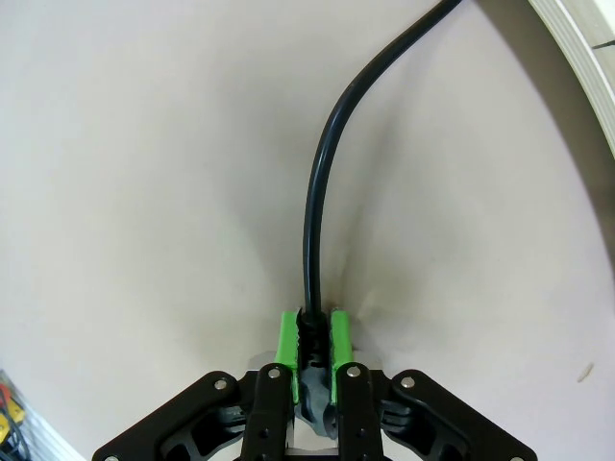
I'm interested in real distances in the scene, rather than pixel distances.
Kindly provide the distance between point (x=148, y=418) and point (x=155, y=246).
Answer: about 3.7 inches
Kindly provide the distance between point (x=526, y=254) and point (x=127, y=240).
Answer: about 7.9 inches
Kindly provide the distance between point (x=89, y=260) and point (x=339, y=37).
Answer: about 6.6 inches
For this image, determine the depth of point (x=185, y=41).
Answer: about 5.3 inches
